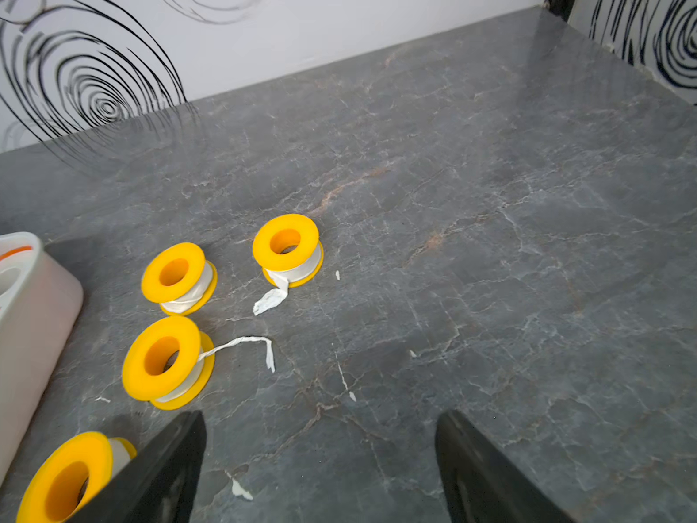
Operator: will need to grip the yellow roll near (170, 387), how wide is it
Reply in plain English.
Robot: Maybe 2.4 inches.
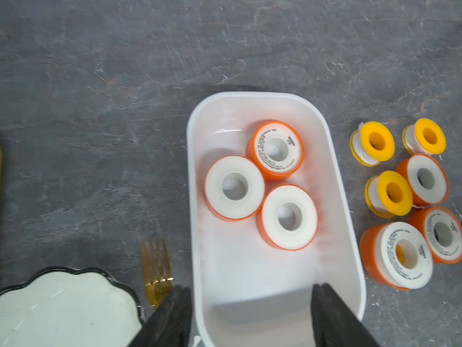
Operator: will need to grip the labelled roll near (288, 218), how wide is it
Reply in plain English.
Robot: Maybe 2.8 inches.
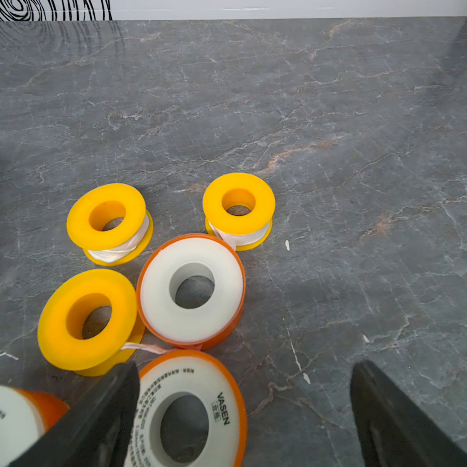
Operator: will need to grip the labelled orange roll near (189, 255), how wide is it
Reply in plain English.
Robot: Maybe 2.8 inches.
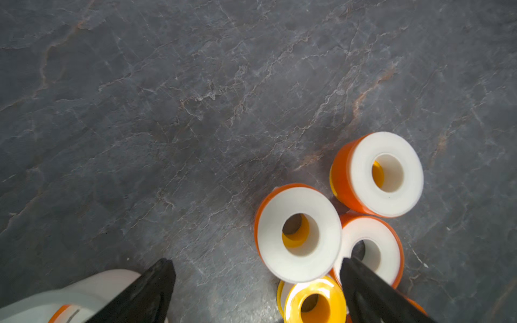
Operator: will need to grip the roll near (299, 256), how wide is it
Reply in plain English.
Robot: Maybe 2.7 inches.
